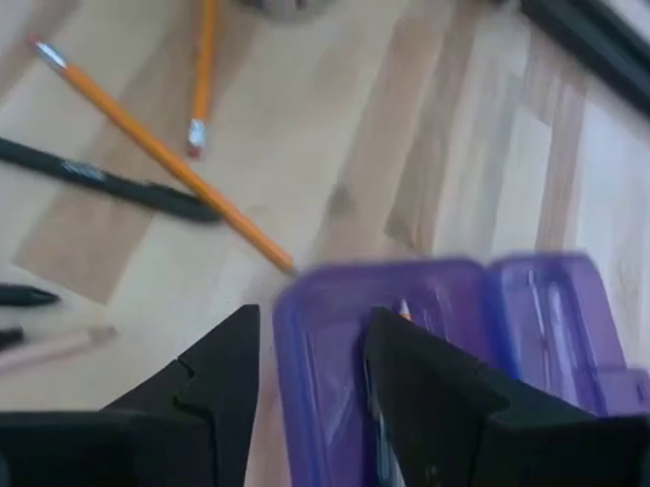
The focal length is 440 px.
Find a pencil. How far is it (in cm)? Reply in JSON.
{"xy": [72, 73], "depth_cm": 22.7}
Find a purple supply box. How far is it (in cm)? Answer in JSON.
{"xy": [545, 337], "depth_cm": 32.9}
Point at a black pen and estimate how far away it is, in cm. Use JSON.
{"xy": [153, 195], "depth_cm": 22.5}
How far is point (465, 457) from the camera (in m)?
0.063
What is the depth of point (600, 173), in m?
0.405
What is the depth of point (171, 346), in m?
0.218
